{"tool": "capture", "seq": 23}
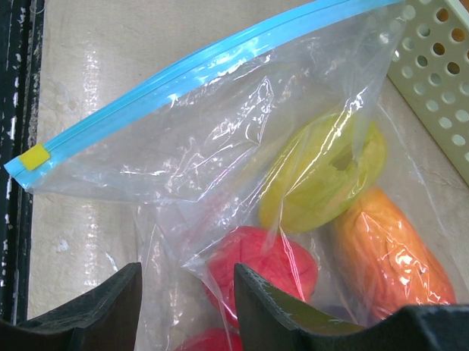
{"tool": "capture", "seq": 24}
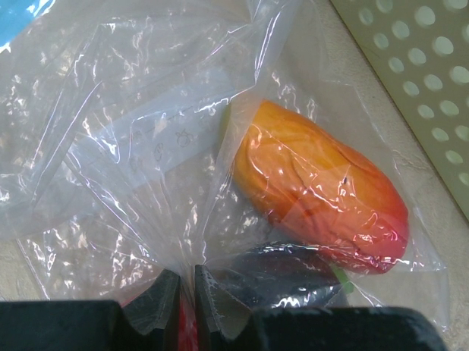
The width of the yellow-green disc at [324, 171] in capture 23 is 7.5 centimeters.
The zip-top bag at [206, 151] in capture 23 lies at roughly 24.8 centimeters from the camera.
